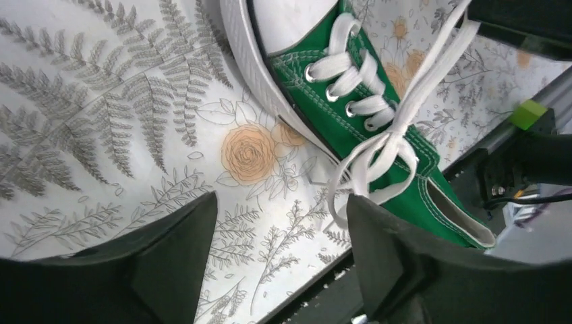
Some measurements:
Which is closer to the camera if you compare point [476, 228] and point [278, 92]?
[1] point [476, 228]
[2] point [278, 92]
[2] point [278, 92]
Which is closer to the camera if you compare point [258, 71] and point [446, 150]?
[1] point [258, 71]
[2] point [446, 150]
[1] point [258, 71]
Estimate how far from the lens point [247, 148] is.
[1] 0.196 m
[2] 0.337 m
[1] 0.196 m
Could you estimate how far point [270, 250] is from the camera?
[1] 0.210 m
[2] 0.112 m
[1] 0.210 m
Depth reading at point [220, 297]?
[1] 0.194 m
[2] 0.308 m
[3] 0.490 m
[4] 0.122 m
[1] 0.194 m
